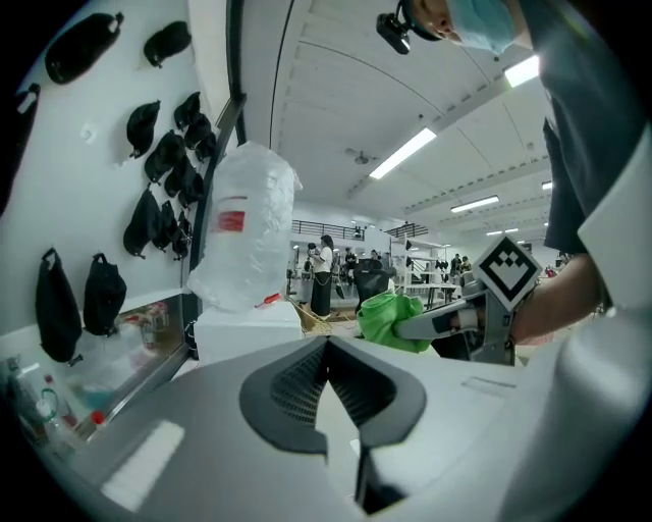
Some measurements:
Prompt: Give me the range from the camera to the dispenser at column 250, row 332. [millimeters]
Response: 331

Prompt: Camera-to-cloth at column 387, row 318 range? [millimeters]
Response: 186

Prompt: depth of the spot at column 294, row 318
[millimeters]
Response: 410

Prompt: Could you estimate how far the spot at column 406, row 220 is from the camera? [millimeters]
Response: 4773

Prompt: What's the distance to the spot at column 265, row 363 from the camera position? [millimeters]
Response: 66

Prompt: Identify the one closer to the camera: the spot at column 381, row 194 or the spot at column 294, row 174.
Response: spot at column 294, row 174

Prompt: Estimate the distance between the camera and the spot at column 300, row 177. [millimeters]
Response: 3083

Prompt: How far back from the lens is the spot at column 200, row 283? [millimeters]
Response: 317

